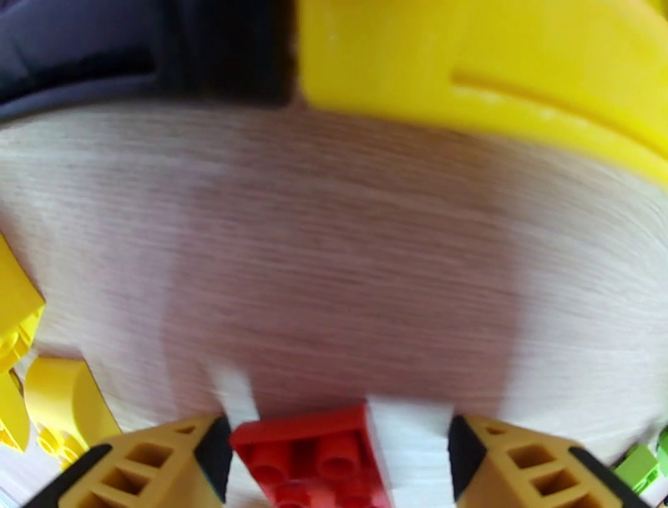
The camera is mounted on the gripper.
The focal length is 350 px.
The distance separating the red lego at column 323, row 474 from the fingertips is 2.7 cm.
